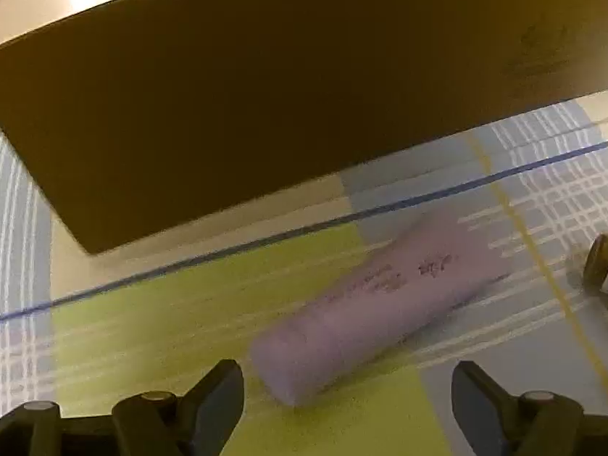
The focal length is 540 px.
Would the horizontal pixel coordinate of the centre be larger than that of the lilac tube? no
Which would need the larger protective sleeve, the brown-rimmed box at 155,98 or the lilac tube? the brown-rimmed box
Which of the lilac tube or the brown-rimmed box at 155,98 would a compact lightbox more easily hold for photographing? the lilac tube
